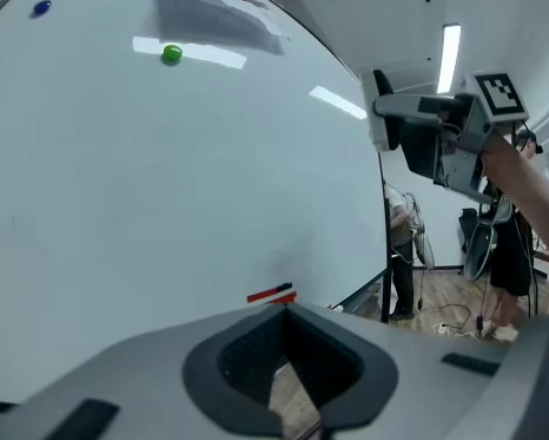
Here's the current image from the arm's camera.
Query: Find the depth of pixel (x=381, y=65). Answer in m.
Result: 2.103
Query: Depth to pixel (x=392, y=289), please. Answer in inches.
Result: 40.2
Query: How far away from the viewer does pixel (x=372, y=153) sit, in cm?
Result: 65.2
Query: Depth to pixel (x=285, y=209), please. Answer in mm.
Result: 312
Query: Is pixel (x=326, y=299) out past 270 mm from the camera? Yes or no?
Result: Yes.
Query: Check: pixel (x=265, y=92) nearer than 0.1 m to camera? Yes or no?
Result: No.
